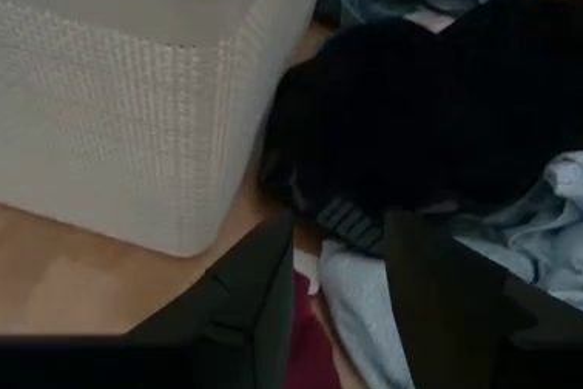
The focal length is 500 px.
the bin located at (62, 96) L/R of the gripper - Left.
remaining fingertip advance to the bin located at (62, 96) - 12 centimeters.
